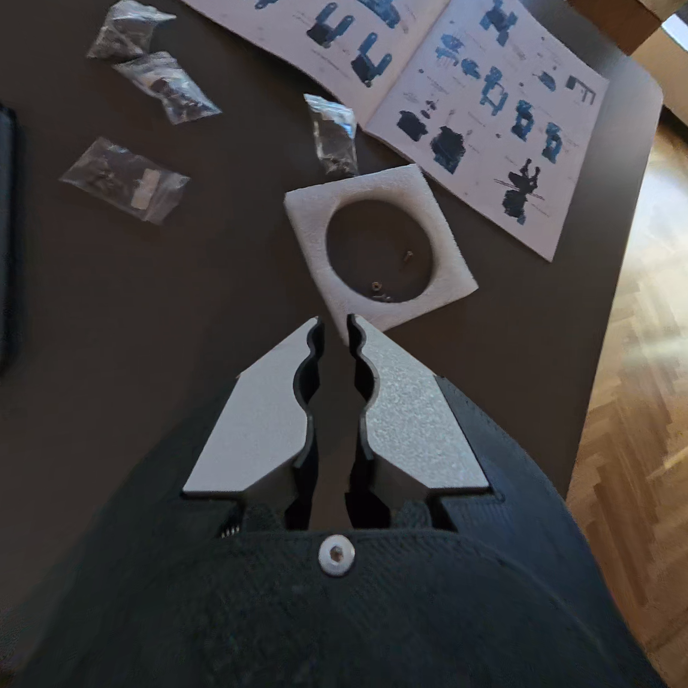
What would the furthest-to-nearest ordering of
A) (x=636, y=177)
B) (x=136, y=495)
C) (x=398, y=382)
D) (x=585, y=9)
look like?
(x=585, y=9), (x=636, y=177), (x=398, y=382), (x=136, y=495)

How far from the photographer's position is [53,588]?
14.8 cm

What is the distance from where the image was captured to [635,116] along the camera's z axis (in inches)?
14.80

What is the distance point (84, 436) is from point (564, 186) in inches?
17.78

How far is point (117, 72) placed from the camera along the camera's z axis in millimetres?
208

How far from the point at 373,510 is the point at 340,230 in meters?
0.20

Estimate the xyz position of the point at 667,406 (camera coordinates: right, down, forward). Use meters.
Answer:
(1.925, 0.366, 1.819)

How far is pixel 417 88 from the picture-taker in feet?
0.91

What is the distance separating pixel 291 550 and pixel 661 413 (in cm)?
258.7

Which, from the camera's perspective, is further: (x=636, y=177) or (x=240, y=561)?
(x=636, y=177)

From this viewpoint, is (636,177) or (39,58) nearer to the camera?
(39,58)

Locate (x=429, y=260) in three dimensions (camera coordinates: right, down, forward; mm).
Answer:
(70, -69, 250)

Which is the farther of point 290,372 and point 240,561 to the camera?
point 290,372

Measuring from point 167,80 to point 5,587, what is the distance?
0.31 m

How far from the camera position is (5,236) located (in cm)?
16.4

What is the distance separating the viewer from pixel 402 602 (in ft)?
0.15

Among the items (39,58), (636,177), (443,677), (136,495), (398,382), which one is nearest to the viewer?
(443,677)

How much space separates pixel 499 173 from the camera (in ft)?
0.95

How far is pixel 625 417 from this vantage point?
170.8cm

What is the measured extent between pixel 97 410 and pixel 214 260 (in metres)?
0.11

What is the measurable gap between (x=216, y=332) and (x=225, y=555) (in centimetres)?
16.2

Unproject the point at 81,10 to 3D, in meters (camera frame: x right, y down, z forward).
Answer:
(-0.183, -0.233, 0.209)

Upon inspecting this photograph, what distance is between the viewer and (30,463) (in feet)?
0.51
